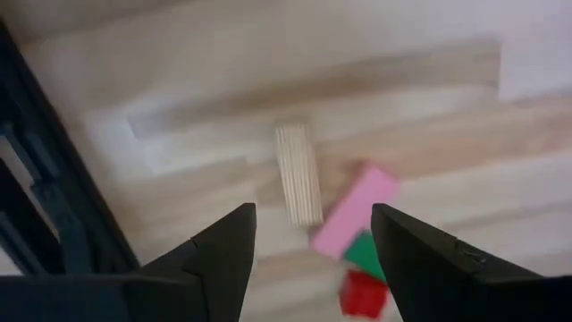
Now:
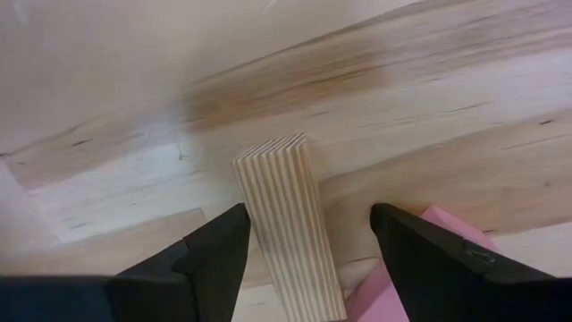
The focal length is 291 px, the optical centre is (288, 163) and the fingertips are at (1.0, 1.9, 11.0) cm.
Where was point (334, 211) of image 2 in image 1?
[321, 161]
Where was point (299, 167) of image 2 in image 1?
[307, 136]
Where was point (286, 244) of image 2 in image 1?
[295, 180]
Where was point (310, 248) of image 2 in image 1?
[308, 183]
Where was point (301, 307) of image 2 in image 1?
[298, 212]
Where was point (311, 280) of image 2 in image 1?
[308, 196]
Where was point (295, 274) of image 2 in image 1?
[298, 195]
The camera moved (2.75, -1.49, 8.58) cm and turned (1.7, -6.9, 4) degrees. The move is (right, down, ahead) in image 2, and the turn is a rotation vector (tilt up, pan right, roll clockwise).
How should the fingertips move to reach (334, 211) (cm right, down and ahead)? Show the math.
Same point in image 1: (321, 161)
Lens distortion: small
With the camera's turn undone = (321, 161) rotated by (-1.7, 6.9, -4) degrees = (357, 166)
Parallax in y = 166 − 211 = -45 px
Pixels from centre = 166 − 163 = 3 px
Depth = (focal length × move down − pixels from centre × move ahead) ÷ parallax = (291 × (-1.49) − 3 × 8.58) ÷ (-45) = (-433.59 − 25.74) ÷ (-45) = -459.33 ÷ (-45) = 10.2 cm
Right of the camera = (x − centre x) × depth ÷ focal length = (334 − 288) × 10.2 ÷ 291 = 1.6 cm
Down from the camera = (y − centre y) × depth ÷ focal length = (211 − 163) × 10.2 ÷ 291 = 1.7 cm
Offset = (right, down, depth) − fingertips = (1.6, 1.7, 10.2) − (1.0, 1.9, 11.0) = (0.6, -0.2, -0.8) cm
Is that point where the fingertips would close? yes
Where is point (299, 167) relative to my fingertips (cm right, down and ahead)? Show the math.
Same point in image 1: (307, 136)
Lens distortion: small
With the camera's turn undone = (307, 136) rotated by (-1.7, 6.9, -4) degrees = (341, 142)
Parallax in x = 341 − 299 = 42 px
Pixels from centre = 341 − 288 = 53 px
Depth = (focal length × move right − pixels from centre × move ahead) ÷ parallax = (291 × 2.75 − 53 × 8.58) ÷ 42 = (800.25 − 454.74) ÷ 42 = 345.51 ÷ 42 = 8.2 cm
Right of the camera = (x − centre x) × depth ÷ focal length = (299 − 288) × 8.2 ÷ 291 = 0.3 cm
Down from the camera = (y − centre y) × depth ÷ focal length = (167 − 163) × 8.2 ÷ 291 = 0.1 cm
Offset = (right, down, depth) − fingertips = (0.3, 0.1, 8.2) − (1.0, 1.9, 11.0) = (-0.7, -1.8, -2.8) cm
Is that point where the fingertips would close? no
